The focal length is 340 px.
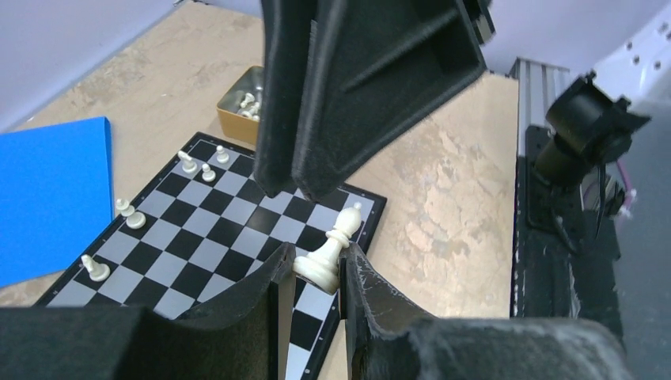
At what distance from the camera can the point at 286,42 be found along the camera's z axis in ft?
0.442

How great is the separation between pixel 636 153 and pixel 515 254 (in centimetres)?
30.2

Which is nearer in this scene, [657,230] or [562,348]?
[562,348]

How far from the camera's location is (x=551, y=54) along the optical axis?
0.633 metres

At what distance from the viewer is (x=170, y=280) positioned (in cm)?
35.2

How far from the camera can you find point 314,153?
0.103m

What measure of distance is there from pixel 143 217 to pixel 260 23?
0.489 m

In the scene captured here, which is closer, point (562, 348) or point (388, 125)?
point (562, 348)

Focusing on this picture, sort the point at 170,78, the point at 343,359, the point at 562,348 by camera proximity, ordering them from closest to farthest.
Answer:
the point at 562,348 → the point at 343,359 → the point at 170,78

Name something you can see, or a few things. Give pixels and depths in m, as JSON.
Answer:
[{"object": "gold tin", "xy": [229, 119], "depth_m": 0.466}]

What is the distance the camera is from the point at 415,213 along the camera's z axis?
0.441 metres

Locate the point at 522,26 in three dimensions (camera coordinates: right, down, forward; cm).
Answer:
(33.0, -30.2, 61.0)

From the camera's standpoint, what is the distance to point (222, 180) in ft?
1.417

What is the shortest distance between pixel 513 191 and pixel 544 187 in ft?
0.131

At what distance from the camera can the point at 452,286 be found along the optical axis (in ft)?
1.268

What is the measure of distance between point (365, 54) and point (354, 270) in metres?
0.071

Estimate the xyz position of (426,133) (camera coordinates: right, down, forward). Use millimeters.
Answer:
(133, -93, 531)

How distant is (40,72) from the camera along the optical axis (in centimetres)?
52.5
